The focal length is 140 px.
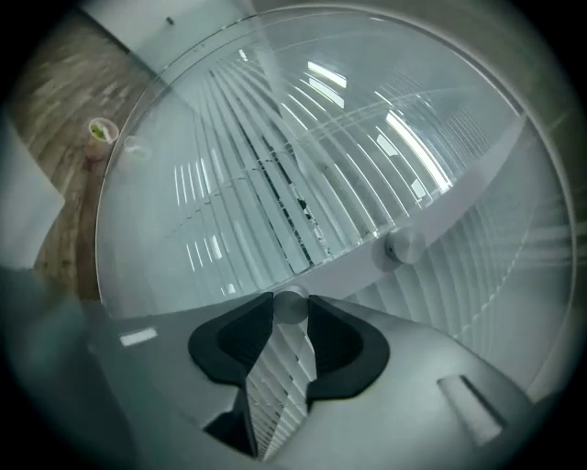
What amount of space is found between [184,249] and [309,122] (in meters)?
0.279

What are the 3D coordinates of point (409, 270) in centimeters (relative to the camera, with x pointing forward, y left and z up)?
(11.2, -11.5, -3.8)

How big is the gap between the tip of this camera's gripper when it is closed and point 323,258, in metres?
0.060

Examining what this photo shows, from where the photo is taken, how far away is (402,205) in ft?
0.430

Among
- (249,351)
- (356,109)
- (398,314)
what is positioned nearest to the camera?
(249,351)

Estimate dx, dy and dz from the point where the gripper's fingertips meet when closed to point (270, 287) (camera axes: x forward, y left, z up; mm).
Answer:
(47, 21, -12)

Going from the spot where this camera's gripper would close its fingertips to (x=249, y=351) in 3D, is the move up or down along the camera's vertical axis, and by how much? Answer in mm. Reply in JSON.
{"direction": "down", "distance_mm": 23}

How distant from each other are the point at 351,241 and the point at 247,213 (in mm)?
132

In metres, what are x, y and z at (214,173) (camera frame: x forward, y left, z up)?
(0.198, 0.130, 0.094)

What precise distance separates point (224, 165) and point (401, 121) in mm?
278

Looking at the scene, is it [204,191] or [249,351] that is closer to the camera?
[249,351]

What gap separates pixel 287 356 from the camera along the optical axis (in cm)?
13.5

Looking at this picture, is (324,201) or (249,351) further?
(324,201)

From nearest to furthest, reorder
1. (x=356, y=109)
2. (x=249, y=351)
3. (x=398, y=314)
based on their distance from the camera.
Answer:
(x=249, y=351) → (x=398, y=314) → (x=356, y=109)

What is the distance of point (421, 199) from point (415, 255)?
8.5 centimetres

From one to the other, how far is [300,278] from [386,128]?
0.222 metres

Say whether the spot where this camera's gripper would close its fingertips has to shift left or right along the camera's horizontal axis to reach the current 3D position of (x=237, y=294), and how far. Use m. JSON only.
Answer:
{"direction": "left", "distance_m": 0.066}

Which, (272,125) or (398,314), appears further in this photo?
(272,125)

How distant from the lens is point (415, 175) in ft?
0.425

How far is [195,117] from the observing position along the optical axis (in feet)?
0.786

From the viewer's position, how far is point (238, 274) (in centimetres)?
16.5

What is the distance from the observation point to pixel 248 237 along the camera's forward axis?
17.0 cm

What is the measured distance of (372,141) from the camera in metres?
0.147

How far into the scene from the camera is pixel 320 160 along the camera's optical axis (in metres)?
0.161

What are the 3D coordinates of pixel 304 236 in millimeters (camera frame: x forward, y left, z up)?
(155, -11, -5)

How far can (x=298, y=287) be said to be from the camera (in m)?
0.117

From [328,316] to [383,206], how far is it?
0.421 ft
